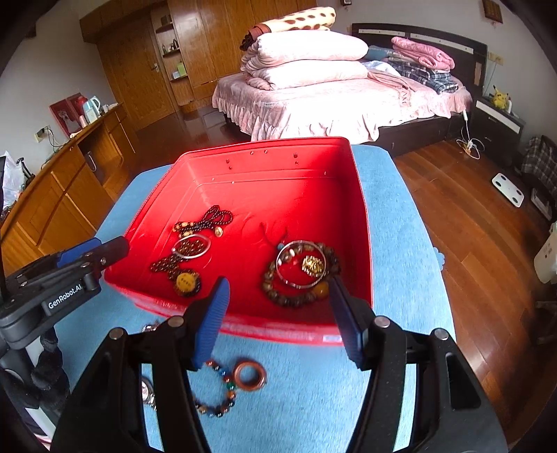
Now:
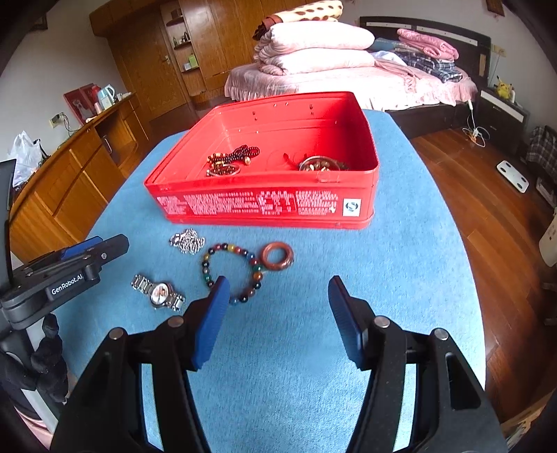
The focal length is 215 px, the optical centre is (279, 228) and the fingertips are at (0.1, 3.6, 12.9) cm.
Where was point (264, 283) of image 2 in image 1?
[237, 401]
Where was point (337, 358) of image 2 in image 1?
out of view
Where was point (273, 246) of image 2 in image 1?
[246, 364]
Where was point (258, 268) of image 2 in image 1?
[231, 387]
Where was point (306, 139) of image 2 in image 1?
[289, 196]
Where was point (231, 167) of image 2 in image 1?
[200, 241]
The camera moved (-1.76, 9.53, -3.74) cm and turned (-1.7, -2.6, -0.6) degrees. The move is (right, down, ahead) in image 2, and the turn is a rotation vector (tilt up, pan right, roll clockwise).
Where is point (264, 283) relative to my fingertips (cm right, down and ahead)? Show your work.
In image 1: (237, 401)
Lens distortion: too large to triangulate
Estimated depth ≈ 18.0 cm
Right of the camera = (x − centre x) × depth / focal length = (264 − 279) × 18.0 / 215 = -1.3 cm
Down from the camera = (y − centre y) × depth / focal length = (283 − 228) × 18.0 / 215 = 4.6 cm
Offset = (right, down, depth) − fingertips = (-1.3, 4.6, 18.0) − (0.1, 3.6, 12.9) = (-1.4, 1.0, 5.1) cm
Between the fingers? no
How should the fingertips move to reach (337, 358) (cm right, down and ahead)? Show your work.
In image 1: out of view, so can't triangulate
Estimated depth ≈ 12.9 cm
Right of the camera ≈ 4.2 cm
Down from the camera ≈ 9.3 cm
Offset = (right, down, depth) − fingertips = (4.2, 9.3, 12.9) − (0.1, 3.6, 12.9) = (4.1, 5.7, 0.0) cm
Between the fingers? no
